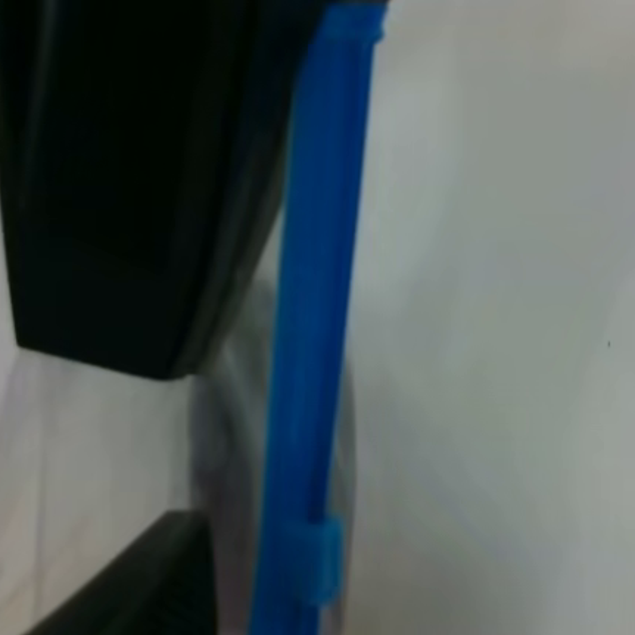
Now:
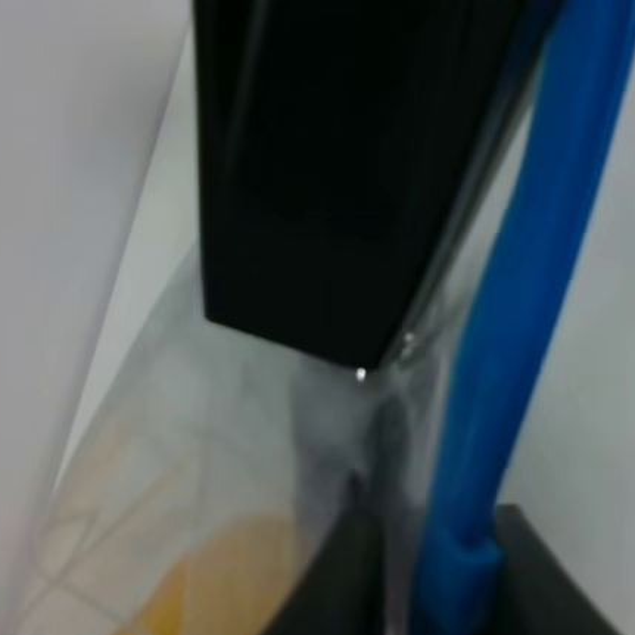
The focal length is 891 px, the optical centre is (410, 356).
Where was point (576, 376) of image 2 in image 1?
[453, 399]
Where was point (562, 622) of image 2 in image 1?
on the gripper
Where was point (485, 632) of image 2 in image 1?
on the gripper
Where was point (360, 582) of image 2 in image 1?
on the gripper
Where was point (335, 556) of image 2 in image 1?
on the gripper
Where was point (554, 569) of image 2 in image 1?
on the gripper
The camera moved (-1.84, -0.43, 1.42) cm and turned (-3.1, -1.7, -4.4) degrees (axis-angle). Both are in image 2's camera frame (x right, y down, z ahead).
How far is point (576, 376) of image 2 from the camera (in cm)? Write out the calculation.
Same point in image 1: (453, 399)
Lens distortion: small
Corrected for the turn = (453, 399) rotated by (3.1, 1.7, 4.4) degrees = (478, 355)
Shift in x = 478 − 576 = -98 px
Pixels from centre = 478 − 410 = 68 px
Depth = (focal length × move right − pixels from centre × move ahead) / shift = (891 × (-1.84) − 68 × 1.42) / (-98) = (-1639.44 − 96.56) / (-98) = -1736 / (-98) = 17.7 cm
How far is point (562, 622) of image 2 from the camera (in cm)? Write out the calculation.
Same point in image 1: it moves with the camera, so can't triangulate
Depth by eye ≈ 9.0 cm
